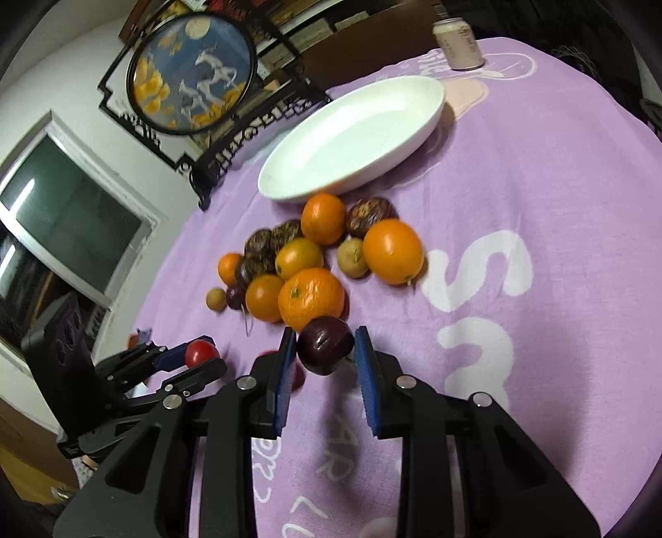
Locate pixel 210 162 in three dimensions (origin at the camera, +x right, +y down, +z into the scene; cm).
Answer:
(-28.8, -26.6, 53.9)

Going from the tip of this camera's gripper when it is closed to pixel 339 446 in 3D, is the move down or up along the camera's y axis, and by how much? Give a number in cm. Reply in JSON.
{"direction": "down", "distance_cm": 6.2}

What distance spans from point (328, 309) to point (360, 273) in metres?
0.036

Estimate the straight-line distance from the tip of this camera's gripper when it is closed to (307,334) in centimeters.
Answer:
1.2

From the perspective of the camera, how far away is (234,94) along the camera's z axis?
42.7cm

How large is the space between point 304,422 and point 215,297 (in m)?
0.164

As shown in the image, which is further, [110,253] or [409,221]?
[110,253]

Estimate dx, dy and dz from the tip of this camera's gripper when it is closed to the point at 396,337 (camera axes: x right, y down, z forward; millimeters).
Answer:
(38, 1, 7)

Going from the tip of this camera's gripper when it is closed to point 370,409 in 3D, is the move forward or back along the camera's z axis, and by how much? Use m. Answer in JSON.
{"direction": "back", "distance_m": 0.054}

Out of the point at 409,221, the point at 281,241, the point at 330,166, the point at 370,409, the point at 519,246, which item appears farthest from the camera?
the point at 330,166

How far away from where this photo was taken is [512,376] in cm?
8.6

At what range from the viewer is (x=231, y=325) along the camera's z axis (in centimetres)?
23.5

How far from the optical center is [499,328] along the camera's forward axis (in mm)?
102

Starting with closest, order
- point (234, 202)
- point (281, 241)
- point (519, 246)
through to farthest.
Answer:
point (519, 246) < point (281, 241) < point (234, 202)

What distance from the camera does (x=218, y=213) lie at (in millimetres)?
430

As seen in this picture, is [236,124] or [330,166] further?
[236,124]

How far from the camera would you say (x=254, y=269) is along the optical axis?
209 millimetres

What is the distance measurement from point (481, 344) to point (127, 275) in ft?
5.090

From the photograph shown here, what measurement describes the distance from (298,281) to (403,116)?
0.244 m

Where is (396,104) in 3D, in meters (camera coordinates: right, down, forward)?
(0.092, -0.222, 0.281)

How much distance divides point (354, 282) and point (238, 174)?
1.588 feet

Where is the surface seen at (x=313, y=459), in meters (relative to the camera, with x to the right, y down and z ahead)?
(-0.008, 0.111, 0.119)

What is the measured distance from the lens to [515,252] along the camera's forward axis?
0.114 metres

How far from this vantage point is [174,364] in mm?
183

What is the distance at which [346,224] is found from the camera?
0.643 feet

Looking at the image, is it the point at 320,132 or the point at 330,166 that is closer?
the point at 330,166
